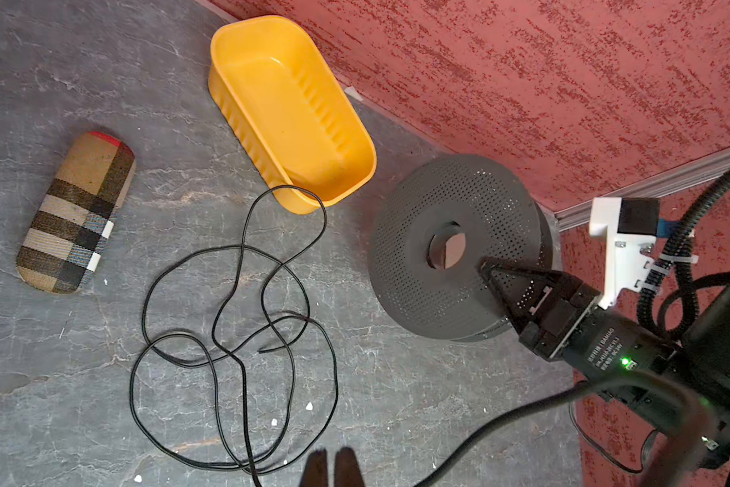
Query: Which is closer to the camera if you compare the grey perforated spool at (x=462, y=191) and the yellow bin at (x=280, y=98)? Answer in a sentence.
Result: For the grey perforated spool at (x=462, y=191) versus the yellow bin at (x=280, y=98), closer to the camera is the grey perforated spool.
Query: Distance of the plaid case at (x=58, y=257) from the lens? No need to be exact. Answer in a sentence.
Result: Looking through the camera, the plaid case at (x=58, y=257) is about 0.34 m away.
